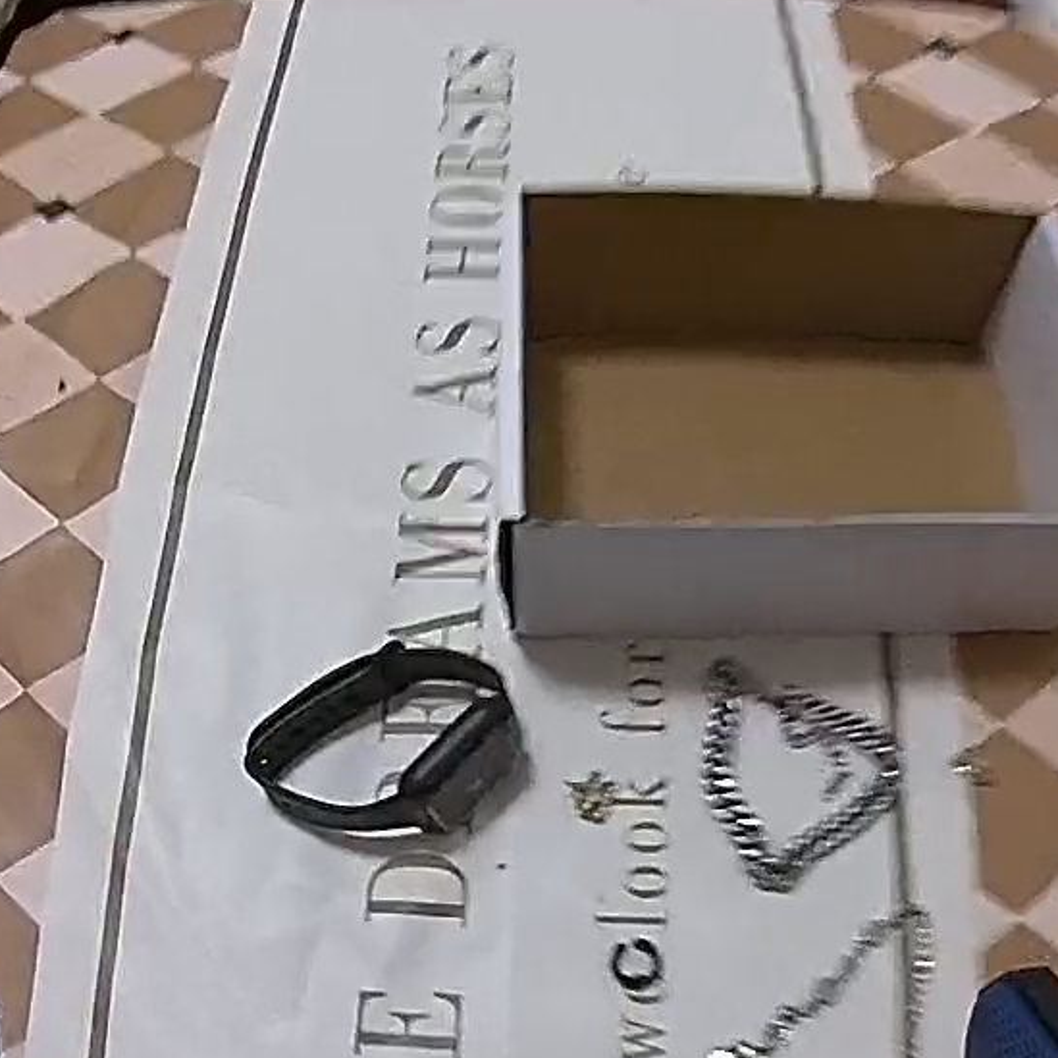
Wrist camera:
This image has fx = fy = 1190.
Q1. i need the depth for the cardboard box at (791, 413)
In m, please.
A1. about 0.387 meters

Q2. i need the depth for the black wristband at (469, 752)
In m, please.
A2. about 0.311 meters

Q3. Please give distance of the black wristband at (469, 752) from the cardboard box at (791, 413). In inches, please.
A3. about 6.7 inches

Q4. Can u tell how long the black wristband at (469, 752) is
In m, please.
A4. about 0.077 meters

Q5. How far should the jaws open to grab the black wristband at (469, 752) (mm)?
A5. about 54 millimeters

